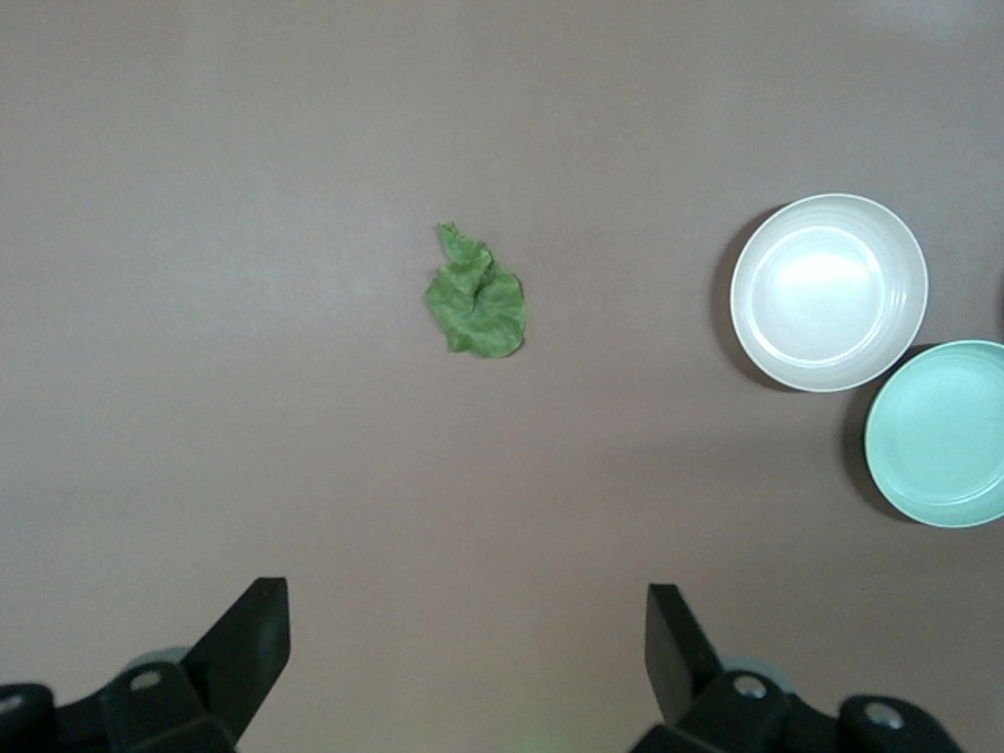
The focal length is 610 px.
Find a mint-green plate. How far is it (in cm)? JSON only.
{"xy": [943, 433], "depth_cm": 64.2}
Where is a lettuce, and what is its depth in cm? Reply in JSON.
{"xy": [477, 298], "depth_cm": 62.9}
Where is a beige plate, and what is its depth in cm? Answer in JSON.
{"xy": [829, 291], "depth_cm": 61.9}
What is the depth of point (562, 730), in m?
0.700
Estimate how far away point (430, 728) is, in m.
0.702
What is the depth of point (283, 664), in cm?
14.7
